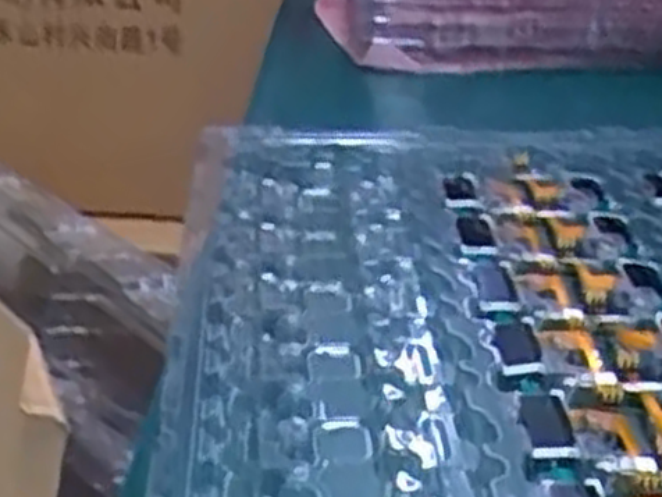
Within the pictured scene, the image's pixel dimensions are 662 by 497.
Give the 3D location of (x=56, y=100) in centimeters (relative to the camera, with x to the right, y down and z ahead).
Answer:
(-20.5, -11.0, 83.1)

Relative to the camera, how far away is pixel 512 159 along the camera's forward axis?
1.778 feet

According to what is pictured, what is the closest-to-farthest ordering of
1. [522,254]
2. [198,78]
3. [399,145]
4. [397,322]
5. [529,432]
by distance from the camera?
[529,432] → [397,322] → [522,254] → [399,145] → [198,78]

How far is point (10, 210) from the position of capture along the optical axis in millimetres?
721

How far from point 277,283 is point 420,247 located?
0.065 metres

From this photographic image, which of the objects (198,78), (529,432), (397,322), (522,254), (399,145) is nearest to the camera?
(529,432)

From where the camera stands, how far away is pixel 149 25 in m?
0.820

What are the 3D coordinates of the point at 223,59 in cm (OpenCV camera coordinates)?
(-7.9, -13.9, 81.6)

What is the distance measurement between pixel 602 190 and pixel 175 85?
40.7 cm

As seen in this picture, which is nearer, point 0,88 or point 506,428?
point 506,428

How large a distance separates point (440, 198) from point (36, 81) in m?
0.432

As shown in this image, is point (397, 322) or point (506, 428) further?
point (397, 322)

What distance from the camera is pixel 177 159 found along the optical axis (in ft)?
2.676

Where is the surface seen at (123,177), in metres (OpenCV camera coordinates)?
(-0.155, -0.053, 0.828)

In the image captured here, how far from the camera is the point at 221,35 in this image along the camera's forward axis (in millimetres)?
818

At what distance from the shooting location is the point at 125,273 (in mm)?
630

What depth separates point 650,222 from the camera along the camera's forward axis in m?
0.485

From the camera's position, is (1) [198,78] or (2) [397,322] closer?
(2) [397,322]

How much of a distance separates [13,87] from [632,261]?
53.9cm

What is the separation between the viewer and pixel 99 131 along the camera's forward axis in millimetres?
834

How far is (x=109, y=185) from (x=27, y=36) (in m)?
0.123

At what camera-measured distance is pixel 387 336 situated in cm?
39.7

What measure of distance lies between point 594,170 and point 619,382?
0.596ft
